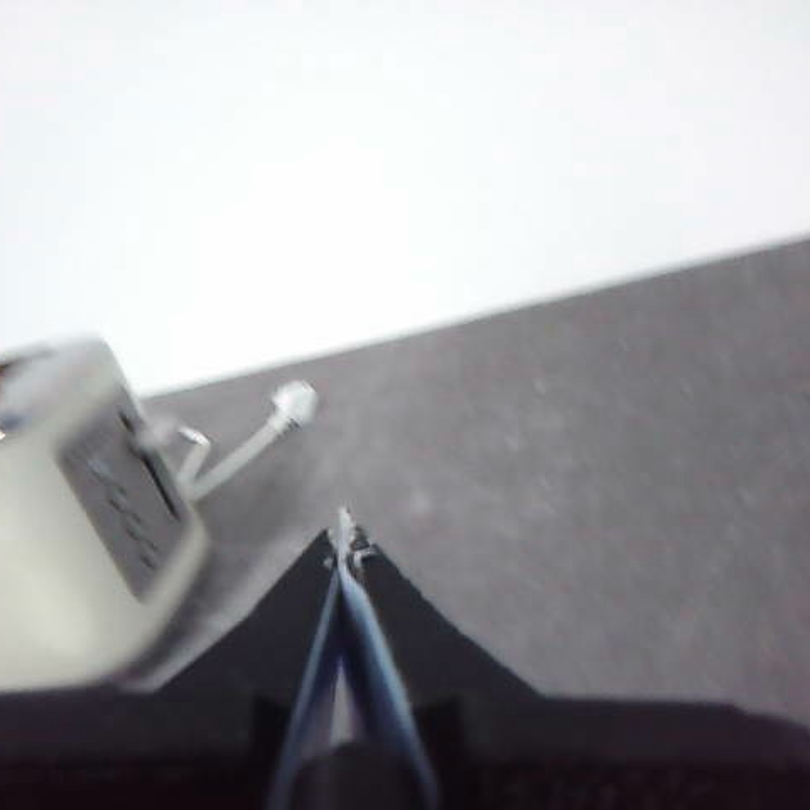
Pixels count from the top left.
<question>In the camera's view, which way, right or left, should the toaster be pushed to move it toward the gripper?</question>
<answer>right</answer>
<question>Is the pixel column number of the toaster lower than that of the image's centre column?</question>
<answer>yes</answer>
